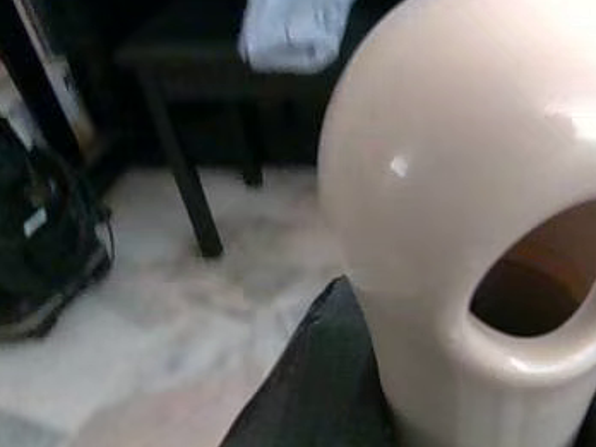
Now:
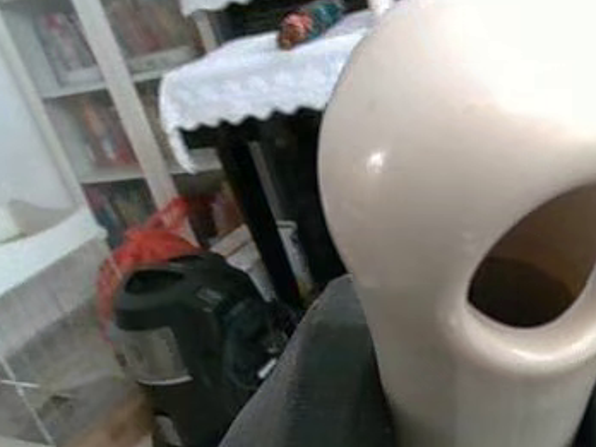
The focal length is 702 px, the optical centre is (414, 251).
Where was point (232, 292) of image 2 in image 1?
out of view
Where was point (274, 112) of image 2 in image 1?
out of view
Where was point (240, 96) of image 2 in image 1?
out of view
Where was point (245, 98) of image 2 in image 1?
out of view
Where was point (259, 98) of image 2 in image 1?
out of view
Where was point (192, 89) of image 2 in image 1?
out of view
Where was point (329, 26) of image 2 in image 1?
out of view
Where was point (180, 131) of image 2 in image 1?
out of view
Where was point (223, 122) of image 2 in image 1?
out of view
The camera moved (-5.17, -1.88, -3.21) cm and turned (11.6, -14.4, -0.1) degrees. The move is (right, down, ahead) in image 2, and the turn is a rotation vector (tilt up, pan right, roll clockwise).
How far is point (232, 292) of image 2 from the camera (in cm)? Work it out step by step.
Same point in image 1: out of view, so can't triangulate
Depth by eye: about 124.9 cm
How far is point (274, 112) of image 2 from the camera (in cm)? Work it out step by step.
Same point in image 1: out of view, so can't triangulate
Depth by eye: about 123.3 cm
